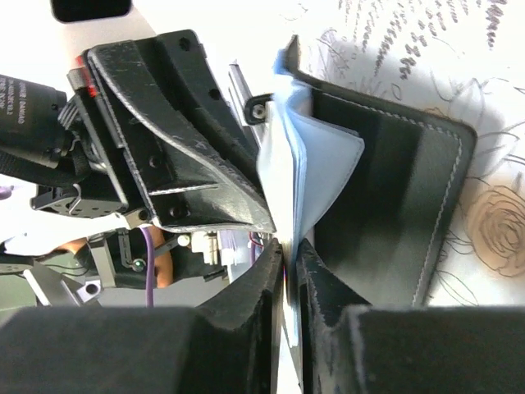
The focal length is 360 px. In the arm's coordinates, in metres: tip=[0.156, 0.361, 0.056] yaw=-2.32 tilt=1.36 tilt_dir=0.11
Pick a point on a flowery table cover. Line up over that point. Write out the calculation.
Flowery table cover: at (513, 66)
Going straight down, the gripper lands at: (372, 236)
Gap right in the picture ≈ 0.055 m
Gap up in the picture ≈ 0.064 m
Picture right, in the arm's axes = (cos(yaw), sin(yaw)) = (cos(-2.32), sin(-2.32)) = (-0.681, -0.732)
Picture up, in the arm's axes = (-sin(yaw), cos(yaw)) = (0.732, -0.681)
Move = gap right * picture right + gap up * picture up = 0.055 * (-0.681, -0.732) + 0.064 * (0.732, -0.681) = (0.009, -0.084) m
New position = tip + move = (0.156, 0.361) + (0.009, -0.084) = (0.165, 0.277) m
Distance to move = sqrt(0.009^2 + (-0.084)^2) = 0.084 m
Already lined up (within 0.02 m)? 0.084 >= 0.02, so no
